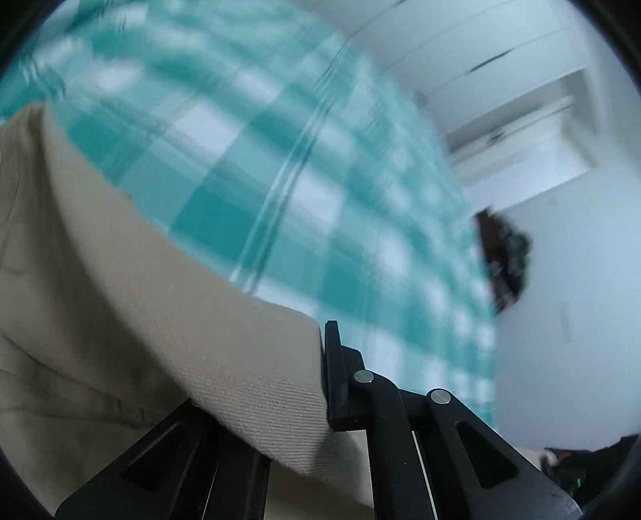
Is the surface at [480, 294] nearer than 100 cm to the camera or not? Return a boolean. true
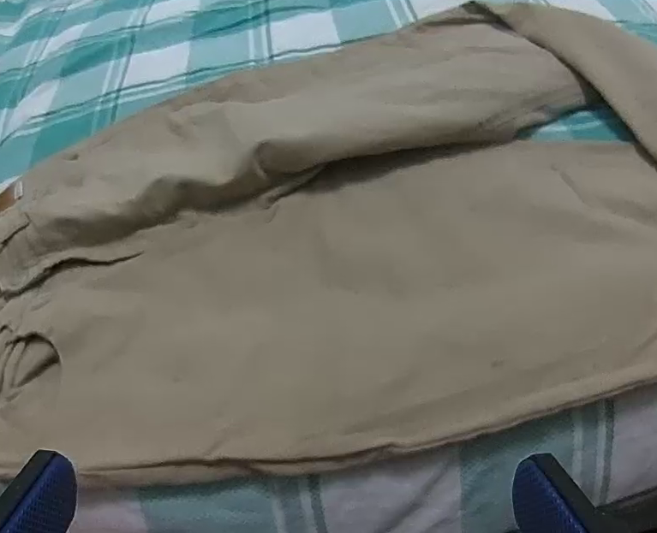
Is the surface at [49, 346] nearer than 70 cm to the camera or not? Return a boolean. true
